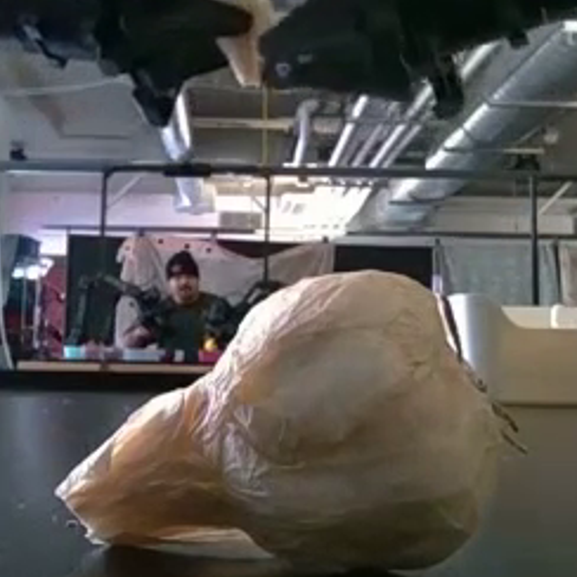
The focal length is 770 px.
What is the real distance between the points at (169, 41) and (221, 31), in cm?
3.4
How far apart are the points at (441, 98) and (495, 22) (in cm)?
7.9
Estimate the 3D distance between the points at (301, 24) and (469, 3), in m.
0.094
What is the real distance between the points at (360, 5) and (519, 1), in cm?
8.9
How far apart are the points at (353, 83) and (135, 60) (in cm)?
15.3
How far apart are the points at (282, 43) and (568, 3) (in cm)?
15.6
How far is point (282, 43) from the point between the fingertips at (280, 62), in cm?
3.2
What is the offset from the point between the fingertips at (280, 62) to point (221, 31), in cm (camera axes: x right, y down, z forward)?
-3.7, -1.8, -0.3
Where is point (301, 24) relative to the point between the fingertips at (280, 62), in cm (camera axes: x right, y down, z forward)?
1.0, -1.1, -4.0
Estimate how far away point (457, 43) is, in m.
0.431
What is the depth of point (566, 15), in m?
0.413
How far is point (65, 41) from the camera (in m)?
0.514
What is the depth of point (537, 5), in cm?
40.6
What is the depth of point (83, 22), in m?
0.501
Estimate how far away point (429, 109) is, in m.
0.501
